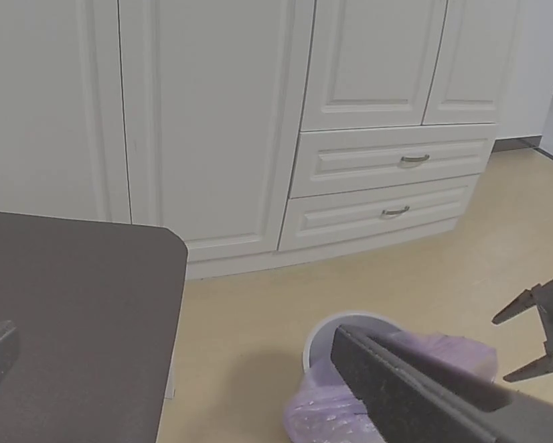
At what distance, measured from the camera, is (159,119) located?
2.144ft

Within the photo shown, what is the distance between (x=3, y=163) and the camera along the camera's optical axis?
1.831 feet

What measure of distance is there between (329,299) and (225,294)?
0.292m

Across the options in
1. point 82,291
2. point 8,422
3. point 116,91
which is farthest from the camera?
point 116,91

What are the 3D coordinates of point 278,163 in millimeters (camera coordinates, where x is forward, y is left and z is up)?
(840, -6, 139)

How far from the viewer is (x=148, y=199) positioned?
756 mm

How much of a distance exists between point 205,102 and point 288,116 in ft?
0.652

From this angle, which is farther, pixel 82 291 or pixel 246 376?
pixel 246 376

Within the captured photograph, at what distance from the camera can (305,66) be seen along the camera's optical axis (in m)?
0.719

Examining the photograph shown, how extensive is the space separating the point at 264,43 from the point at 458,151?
0.775m

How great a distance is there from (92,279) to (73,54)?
0.428m

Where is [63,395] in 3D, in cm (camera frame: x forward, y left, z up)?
(24.8, 16.9, -15.7)

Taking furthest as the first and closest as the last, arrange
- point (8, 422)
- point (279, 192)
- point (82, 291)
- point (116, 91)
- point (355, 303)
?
point (355, 303) > point (279, 192) > point (116, 91) > point (82, 291) > point (8, 422)

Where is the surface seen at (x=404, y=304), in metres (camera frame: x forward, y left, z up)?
(1.038, -0.380, -0.245)

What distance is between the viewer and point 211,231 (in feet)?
2.914

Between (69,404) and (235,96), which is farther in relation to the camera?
(235,96)

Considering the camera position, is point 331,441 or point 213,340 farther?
point 213,340

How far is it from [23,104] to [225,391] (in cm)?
73.6

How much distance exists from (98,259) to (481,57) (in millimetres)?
1128

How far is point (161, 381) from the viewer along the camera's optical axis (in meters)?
0.297

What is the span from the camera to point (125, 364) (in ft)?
0.955

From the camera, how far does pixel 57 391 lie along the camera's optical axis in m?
0.248

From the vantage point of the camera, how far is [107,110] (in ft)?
1.954
